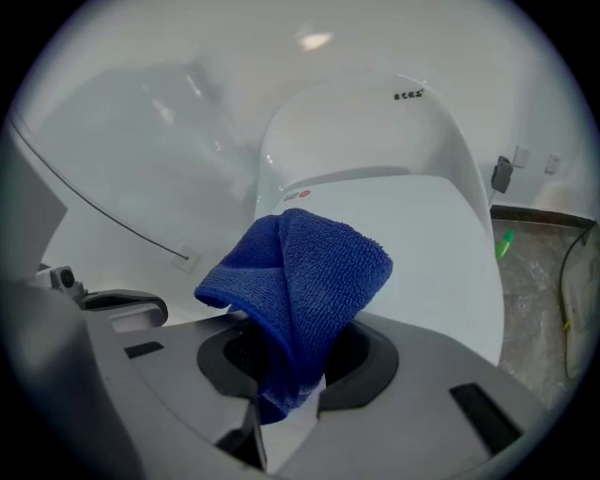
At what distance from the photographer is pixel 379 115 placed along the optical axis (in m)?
0.172

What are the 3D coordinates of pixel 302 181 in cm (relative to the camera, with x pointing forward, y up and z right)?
(30.2, 13.0, 0.6)

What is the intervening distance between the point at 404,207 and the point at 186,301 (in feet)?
2.407

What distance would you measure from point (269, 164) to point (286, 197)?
87 millimetres

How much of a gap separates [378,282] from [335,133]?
270mm

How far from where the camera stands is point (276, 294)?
0.073 metres

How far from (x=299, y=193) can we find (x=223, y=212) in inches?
19.16

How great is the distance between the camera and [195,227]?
0.505 meters

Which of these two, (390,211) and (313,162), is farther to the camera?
(313,162)

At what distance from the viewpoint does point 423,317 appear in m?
0.099

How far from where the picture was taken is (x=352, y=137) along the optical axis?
217 mm

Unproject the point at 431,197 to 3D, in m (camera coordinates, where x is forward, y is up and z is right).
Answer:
(0.148, 0.057, 0.180)

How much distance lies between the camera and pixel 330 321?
0.065 meters

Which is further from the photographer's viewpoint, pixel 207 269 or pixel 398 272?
pixel 207 269

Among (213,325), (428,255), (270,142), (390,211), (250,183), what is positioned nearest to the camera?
(213,325)

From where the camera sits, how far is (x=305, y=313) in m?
0.066

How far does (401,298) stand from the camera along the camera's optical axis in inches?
4.63

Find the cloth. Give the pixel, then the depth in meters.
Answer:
[300,272], 0.079 meters
